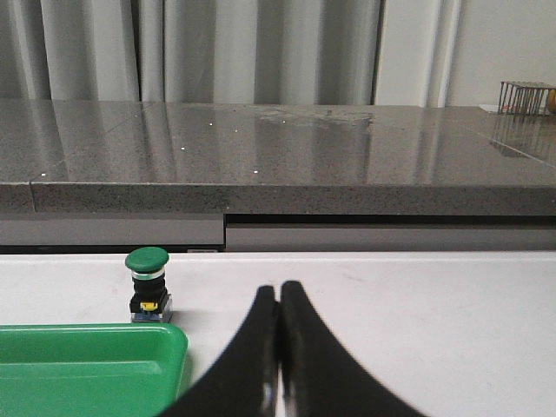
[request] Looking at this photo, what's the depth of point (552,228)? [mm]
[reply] Looks like 577 mm.
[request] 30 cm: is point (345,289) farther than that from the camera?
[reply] Yes.
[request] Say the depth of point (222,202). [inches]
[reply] It's about 20.8 in away.
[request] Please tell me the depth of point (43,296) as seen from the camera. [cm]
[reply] Roughly 46.5 cm.
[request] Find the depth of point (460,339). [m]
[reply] The camera is 0.418 m from point (460,339).
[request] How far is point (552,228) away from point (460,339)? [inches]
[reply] About 10.5 in apart.
